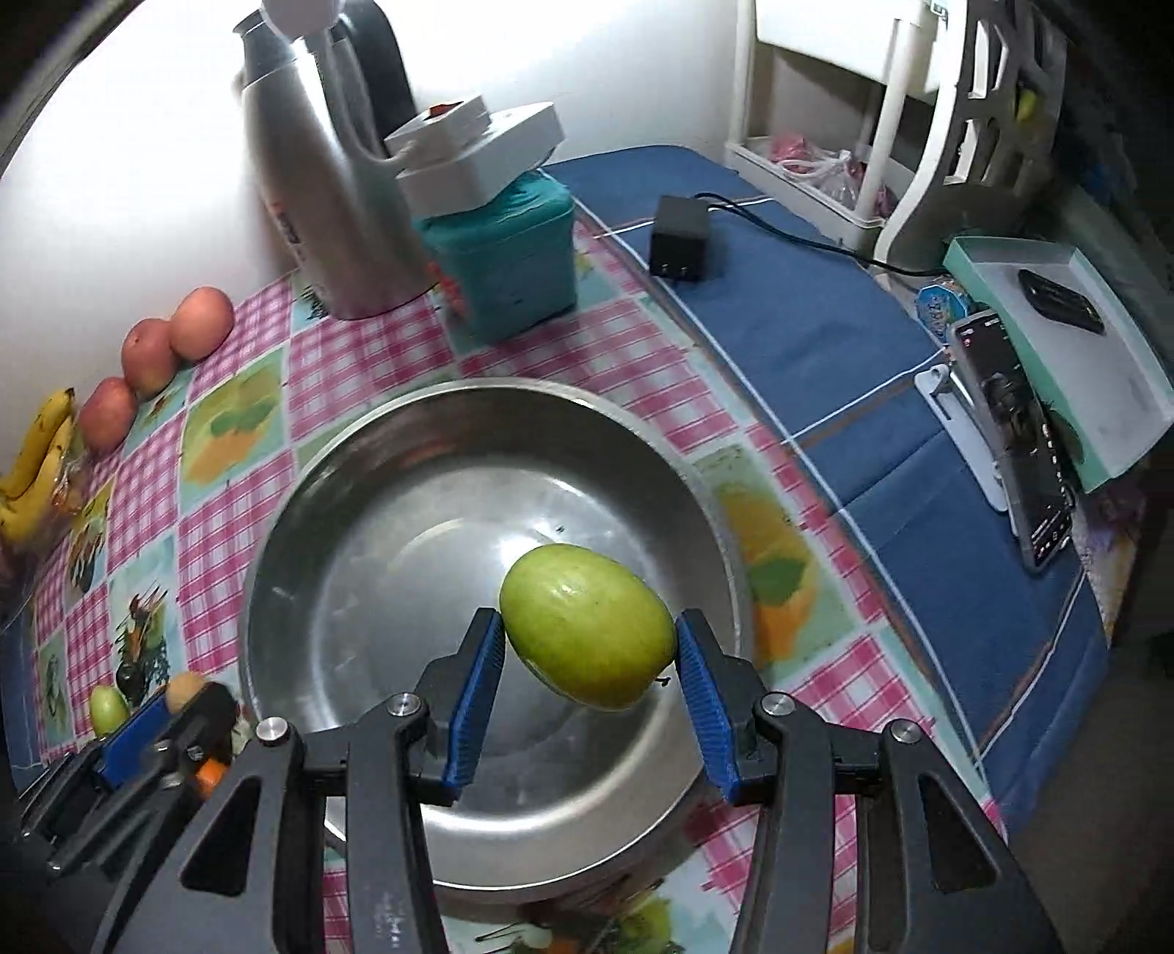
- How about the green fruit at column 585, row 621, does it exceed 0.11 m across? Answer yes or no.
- no
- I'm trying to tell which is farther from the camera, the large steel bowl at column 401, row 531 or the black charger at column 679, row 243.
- the black charger
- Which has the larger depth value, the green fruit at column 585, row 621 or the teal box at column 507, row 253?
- the teal box
